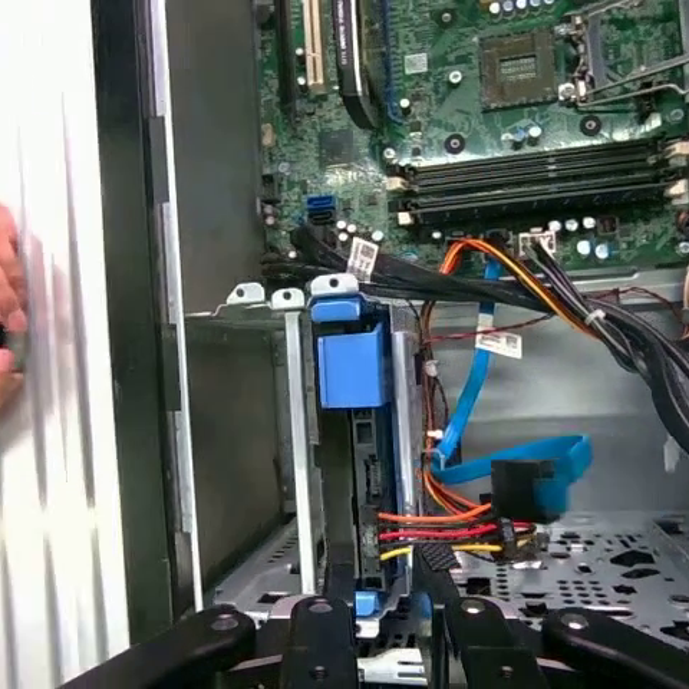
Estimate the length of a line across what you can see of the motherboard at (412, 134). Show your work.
True size ≈ 24.5 cm
Edges: (261, 134), (688, 134)
Apparent size = 688 − 261 = 427 px
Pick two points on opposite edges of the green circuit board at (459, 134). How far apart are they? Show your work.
True size ≈ 24.4 cm
Edges: (261, 134), (686, 134)
Apparent size = 686 − 261 = 425 px
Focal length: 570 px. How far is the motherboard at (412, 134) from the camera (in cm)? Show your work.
Distance from the camera = focal length × true size / apparent size = 570 × 24.5 / 427 = 32.7 cm
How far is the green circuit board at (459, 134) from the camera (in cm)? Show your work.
Distance from the camera = focal length × true size / apparent size = 570 × 24.4 / 425 = 32.7 cm
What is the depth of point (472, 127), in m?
0.333
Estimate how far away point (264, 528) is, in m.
0.325
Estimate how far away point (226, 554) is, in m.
0.261
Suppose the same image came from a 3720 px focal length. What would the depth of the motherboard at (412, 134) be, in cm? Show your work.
Distance from the camera = focal length × true size / apparent size = 3720 × 24.5 / 427 = 213.4 cm
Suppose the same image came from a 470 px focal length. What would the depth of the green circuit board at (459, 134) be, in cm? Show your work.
Distance from the camera = focal length × true size / apparent size = 470 × 24.4 / 425 = 27.0 cm
